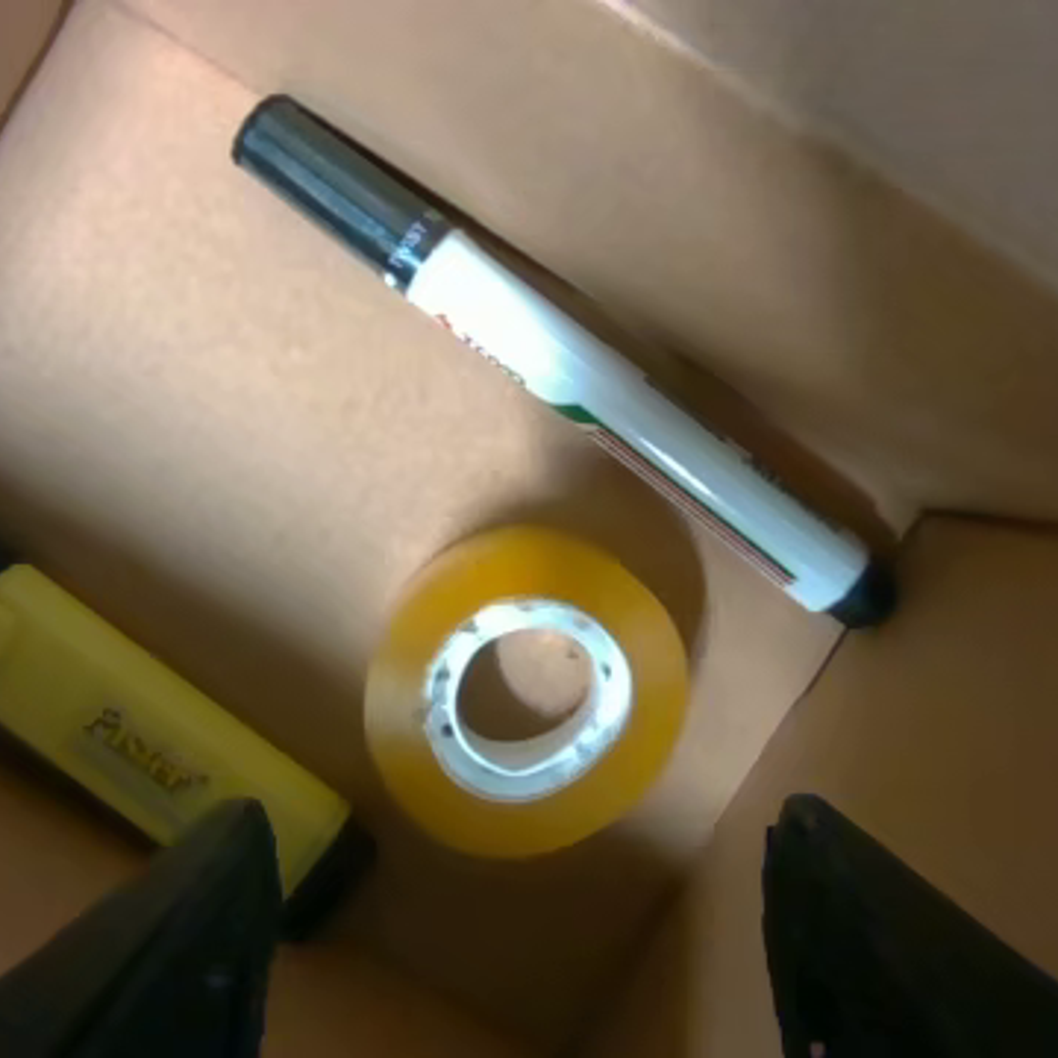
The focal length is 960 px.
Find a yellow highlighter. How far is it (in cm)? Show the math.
Location: (33, 659)
Opposite edges: (35, 748), (119, 635)
Size in pixels = sqrt((119 - 35)^2 + (748 - 635)^2) = 141 px
Real size: about 2.4 cm
Distance from the camera = focal length * real size / size in pixels = 960 * 2.4 / 141 = 16.3 cm
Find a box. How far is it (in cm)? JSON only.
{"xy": [974, 318], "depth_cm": 9.8}
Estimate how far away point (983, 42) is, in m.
0.083
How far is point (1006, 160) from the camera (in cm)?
8.4
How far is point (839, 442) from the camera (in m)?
0.165
